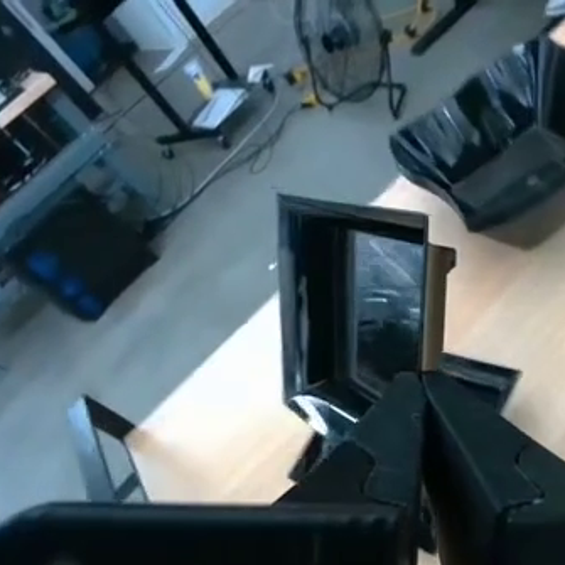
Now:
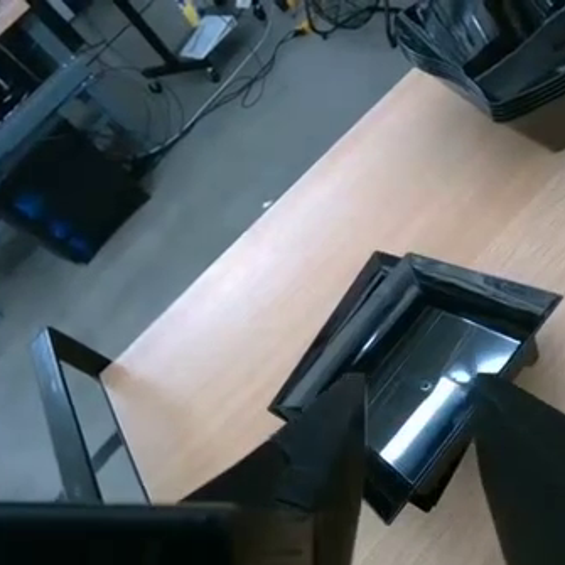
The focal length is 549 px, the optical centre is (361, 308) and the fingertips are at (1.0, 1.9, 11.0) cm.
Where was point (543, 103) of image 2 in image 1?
[512, 215]
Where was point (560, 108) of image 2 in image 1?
[526, 219]
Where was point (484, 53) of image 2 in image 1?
[464, 159]
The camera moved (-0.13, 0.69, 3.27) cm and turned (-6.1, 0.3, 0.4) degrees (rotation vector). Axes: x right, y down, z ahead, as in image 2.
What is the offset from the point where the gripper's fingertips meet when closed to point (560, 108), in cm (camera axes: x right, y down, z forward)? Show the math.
In image 1: (526, 219)
Lens distortion: small
Corrected for the turn = (526, 219) rotated by (6.1, -0.3, -0.4) degrees = (526, 157)
Parallax in y = 157 − 108 = 49 px
Pixels from centre = 157 − 308 = -151 px
Depth = (focal length × move down − pixels from centre × move ahead) / parallax = (549 × 0.69 − (-151) × 3.27) / 49 = (378.81 − (-493.77)) / 49 = 872.58 / 49 = 17.8 cm
Right of the camera = (x − centre x) × depth / focal length = (560 − 361) × 17.8 / 549 = 6.5 cm
Down from the camera = (y − centre y) × depth / focal length = (108 − 308) × 17.8 / 549 = -6.5 cm
Offset = (right, down, depth) − fingertips = (6.5, -6.5, 17.8) − (1.0, 1.9, 11.0) = (5.5, -8.4, 6.8) cm
Would the fingertips close on that exact spot? no
